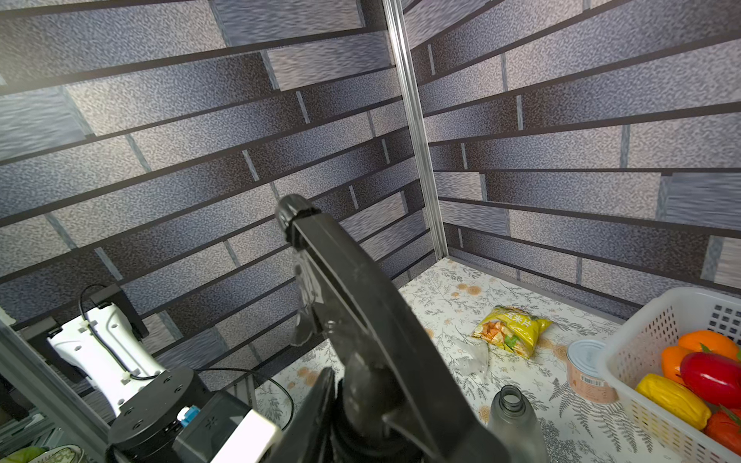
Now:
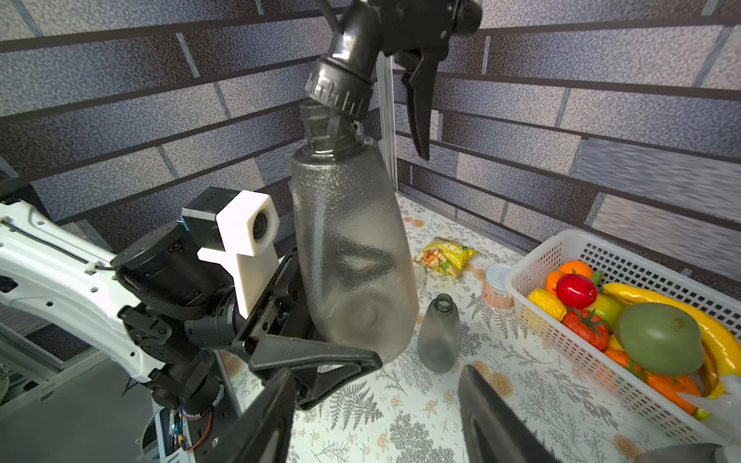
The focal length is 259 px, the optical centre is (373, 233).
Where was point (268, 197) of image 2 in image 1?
moved
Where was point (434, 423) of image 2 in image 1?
out of view
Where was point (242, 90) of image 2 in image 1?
[293, 184]
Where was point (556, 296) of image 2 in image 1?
[685, 386]
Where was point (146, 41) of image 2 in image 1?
[220, 161]
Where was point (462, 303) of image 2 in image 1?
[542, 392]
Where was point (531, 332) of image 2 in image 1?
[658, 443]
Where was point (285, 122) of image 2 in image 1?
[331, 205]
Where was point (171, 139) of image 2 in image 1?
[235, 233]
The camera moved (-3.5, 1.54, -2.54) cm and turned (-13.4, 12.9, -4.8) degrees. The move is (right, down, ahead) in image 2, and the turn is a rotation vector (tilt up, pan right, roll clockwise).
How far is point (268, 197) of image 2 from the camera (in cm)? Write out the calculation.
Match in image 1: it moved, so can't triangulate
Depth ≈ 17.1 cm
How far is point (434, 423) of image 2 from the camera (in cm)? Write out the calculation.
Match in image 1: out of view, so can't triangulate
Depth ≈ 43.4 cm
